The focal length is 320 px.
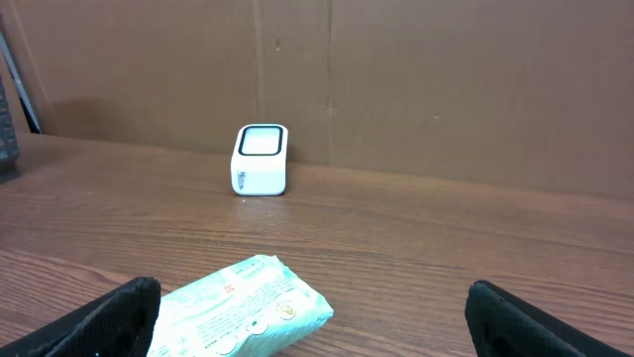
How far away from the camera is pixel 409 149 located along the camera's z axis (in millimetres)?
600

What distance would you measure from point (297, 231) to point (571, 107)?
1.532 feet

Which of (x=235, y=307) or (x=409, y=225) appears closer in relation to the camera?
(x=235, y=307)

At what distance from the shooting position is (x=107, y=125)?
0.81m

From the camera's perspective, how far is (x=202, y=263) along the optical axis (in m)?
0.39

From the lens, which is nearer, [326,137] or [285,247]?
[285,247]

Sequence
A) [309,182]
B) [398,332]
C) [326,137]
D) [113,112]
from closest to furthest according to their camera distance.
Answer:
[398,332] < [309,182] < [326,137] < [113,112]

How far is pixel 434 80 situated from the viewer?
21.28 inches

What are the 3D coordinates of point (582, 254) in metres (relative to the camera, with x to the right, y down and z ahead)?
(0.337, 0.096, 0.398)

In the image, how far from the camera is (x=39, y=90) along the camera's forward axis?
83.2 centimetres

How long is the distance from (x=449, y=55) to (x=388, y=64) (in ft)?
0.32

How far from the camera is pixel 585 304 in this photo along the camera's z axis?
325 millimetres

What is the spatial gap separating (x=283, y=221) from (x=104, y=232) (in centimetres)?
24.8

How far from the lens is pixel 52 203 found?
514mm

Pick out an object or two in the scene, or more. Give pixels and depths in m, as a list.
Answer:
- cardboard wall [447, 80]: 0.535 m

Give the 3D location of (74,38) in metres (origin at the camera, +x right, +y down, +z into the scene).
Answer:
(-0.550, -0.320, 0.731)

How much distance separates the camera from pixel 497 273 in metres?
0.37

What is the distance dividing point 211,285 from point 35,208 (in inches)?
18.59
